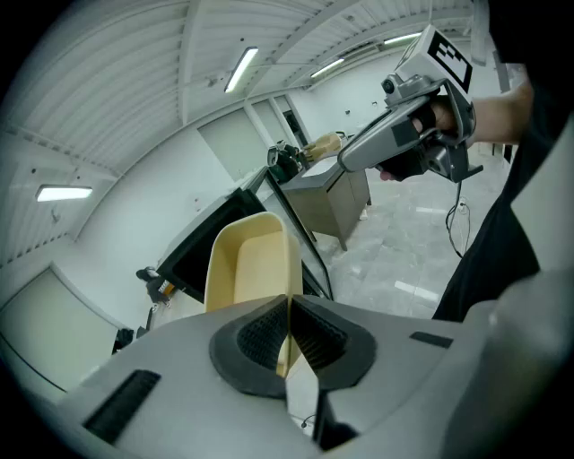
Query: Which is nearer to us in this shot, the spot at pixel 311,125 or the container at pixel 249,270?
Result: Looks like the container at pixel 249,270.
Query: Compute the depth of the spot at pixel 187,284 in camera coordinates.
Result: I'd say 38.7 centimeters.
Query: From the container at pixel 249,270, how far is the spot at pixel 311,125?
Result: That's roughly 587.5 centimeters.
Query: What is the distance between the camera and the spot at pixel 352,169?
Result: Somewhere near 12.0 centimeters.
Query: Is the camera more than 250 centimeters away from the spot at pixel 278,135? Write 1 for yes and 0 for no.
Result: 1
